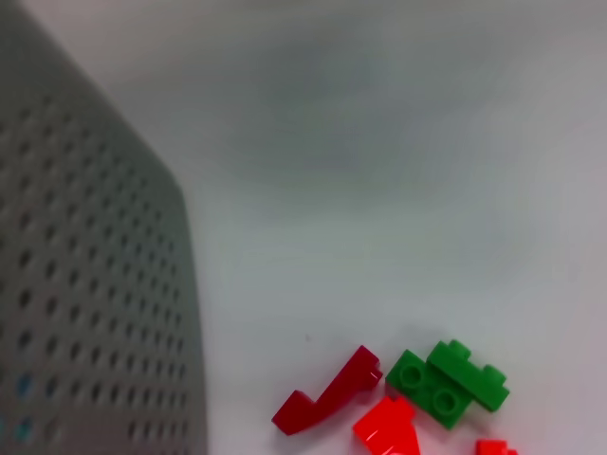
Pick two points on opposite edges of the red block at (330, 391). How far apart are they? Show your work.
Physical size ≈ 4.8 cm
Edge pixels: (279, 427), (377, 360)
Apparent size = √((377 − 279)² + (427 − 360)²) = 119 px
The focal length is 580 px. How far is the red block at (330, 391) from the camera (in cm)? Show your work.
Distance = focal length × physical size ÷ apparent size = 580 × 4.8 ÷ 119 = 23.4 cm
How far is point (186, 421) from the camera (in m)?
0.22
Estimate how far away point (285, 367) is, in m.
0.25
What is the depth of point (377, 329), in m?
0.25
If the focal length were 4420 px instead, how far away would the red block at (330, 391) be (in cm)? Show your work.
Distance = focal length × physical size ÷ apparent size = 4420 × 4.8 ÷ 119 = 178.3 cm
